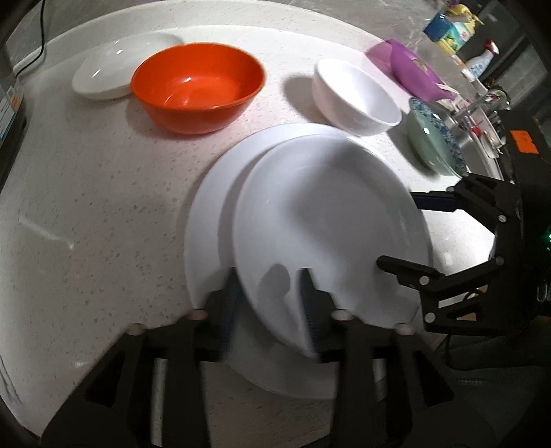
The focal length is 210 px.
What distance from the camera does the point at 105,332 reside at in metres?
0.102

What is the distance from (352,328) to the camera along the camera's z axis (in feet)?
0.222

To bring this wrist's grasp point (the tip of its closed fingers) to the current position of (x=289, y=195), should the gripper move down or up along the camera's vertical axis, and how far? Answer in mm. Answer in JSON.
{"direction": "up", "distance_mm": 59}

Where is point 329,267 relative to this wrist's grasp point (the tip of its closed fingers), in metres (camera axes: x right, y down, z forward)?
(0.048, -0.001, 0.035)

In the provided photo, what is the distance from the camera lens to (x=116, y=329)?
0.106 m

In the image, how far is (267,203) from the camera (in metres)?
0.155

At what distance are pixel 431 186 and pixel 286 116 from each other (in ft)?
0.837

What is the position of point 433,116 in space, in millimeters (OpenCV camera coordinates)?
(336, -226, 296)

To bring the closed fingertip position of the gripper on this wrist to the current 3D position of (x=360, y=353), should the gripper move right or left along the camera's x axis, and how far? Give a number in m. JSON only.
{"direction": "right", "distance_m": 0.029}

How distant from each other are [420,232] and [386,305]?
8.1cm

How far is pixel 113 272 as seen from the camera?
0.386ft

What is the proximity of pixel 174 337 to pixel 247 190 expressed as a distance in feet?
0.342

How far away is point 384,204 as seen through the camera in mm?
188

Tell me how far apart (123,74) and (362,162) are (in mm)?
307

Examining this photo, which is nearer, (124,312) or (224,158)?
(124,312)

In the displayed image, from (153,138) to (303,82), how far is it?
20.6 cm

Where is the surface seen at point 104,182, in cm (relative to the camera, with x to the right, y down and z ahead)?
(-13.7, -3.6, 13.2)

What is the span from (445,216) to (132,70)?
50.6cm

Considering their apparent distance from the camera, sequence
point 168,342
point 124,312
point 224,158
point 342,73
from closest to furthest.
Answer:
1. point 168,342
2. point 124,312
3. point 224,158
4. point 342,73

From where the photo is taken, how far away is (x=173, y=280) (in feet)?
0.428

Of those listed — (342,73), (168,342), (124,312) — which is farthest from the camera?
(342,73)

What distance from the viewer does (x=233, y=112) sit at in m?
0.153

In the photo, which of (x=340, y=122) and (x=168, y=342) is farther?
(x=340, y=122)

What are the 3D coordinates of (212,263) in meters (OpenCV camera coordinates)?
(-0.037, 0.024, 0.131)

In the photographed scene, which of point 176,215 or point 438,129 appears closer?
point 176,215

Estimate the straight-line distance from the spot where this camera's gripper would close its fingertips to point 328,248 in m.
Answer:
0.064

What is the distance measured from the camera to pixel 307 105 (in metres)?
0.220
